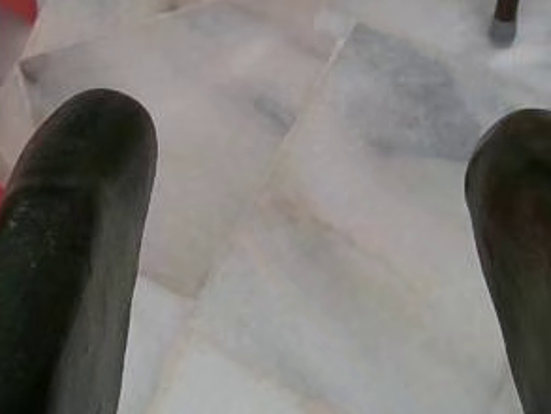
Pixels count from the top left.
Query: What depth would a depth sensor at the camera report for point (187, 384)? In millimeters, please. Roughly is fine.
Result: Around 711 mm.
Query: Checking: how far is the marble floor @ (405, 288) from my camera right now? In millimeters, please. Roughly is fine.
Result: Around 703 mm.
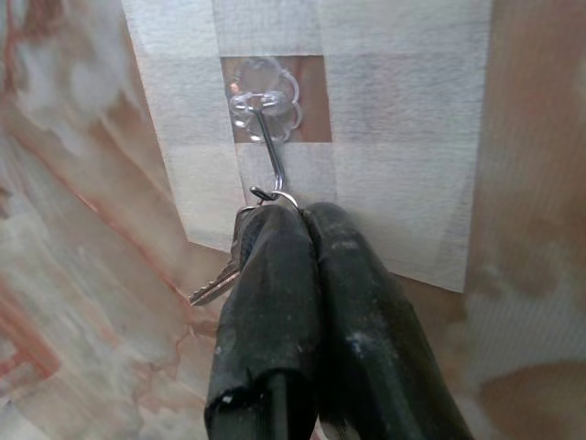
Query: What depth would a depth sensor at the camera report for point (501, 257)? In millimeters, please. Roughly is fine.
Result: Around 85 mm.
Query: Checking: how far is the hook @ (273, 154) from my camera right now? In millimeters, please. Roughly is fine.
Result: Around 104 mm.
